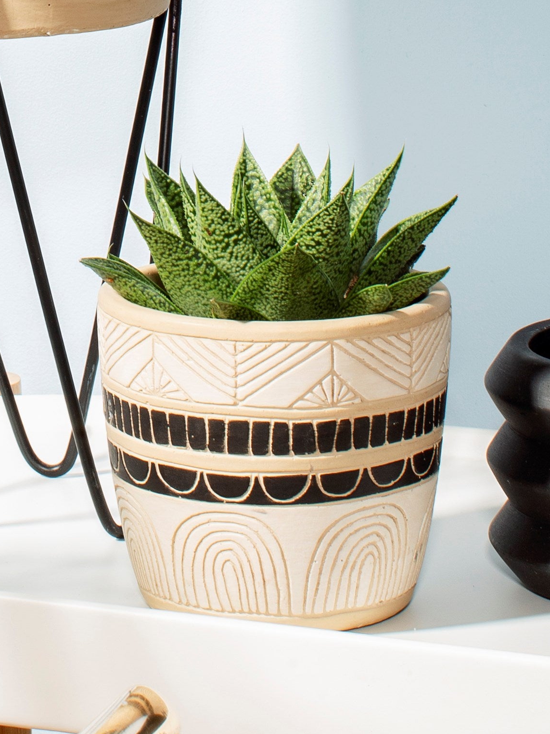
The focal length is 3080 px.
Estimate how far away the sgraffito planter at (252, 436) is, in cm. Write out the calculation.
Edges: (106, 438), (442, 438)
Physical span ~ 11.4 cm
Span in pixels = 442 - 106 = 336 px
Depth = focal length * physical span / span in pixels = 3080 * 11.4 / 336 = 104.5 cm
